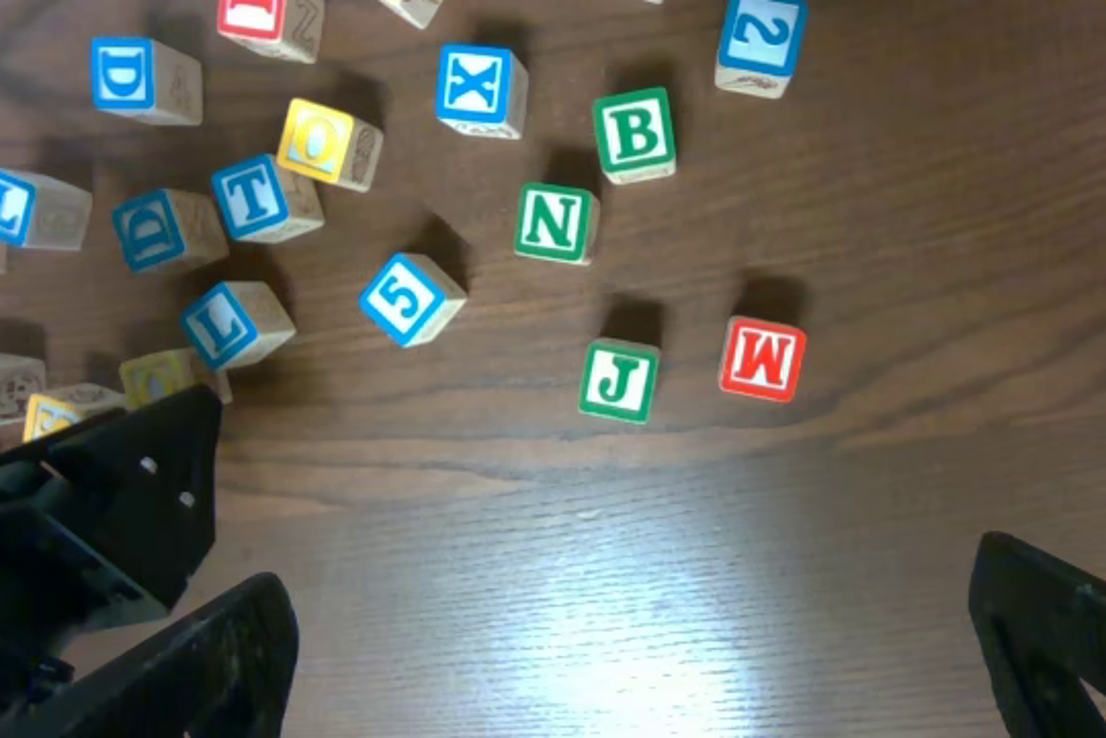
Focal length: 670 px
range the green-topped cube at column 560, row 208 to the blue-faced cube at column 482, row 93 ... 5.7 cm
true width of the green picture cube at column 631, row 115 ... 3.0 cm
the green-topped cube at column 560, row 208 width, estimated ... 3.2 cm
